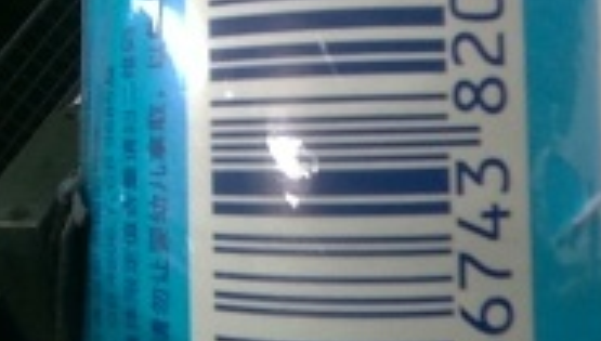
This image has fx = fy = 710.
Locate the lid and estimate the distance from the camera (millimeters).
Lid not found.
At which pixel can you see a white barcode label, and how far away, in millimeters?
[342, 118], 55mm
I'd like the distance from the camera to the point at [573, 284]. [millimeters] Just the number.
59
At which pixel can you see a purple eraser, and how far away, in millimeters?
No purple eraser visible.
